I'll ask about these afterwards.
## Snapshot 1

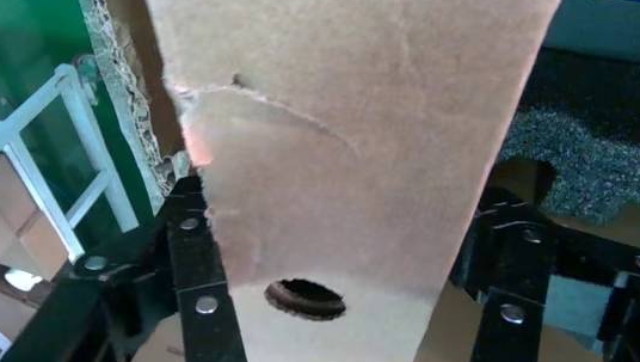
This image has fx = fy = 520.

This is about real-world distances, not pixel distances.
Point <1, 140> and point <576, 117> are 1.207 metres apart.
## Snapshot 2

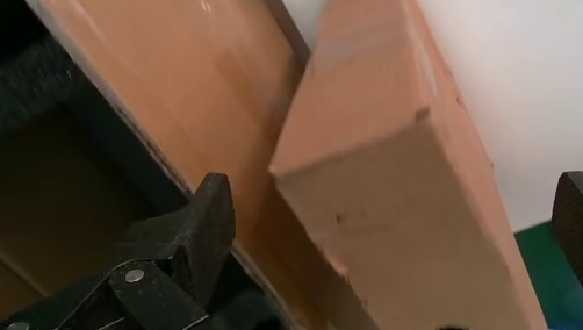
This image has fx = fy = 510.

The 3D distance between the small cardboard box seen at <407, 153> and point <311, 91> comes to 0.068 metres.
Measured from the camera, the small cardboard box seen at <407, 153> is 0.139 metres away.
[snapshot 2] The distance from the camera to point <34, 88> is 0.344 metres.
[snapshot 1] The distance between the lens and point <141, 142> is 0.164 metres.
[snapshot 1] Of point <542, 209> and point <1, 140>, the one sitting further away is point <1, 140>.
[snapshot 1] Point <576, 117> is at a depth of 0.301 metres.
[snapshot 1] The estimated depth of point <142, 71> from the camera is 0.145 metres.
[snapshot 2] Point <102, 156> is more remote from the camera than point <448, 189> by 0.391 metres.
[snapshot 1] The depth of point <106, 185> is 1.598 metres.
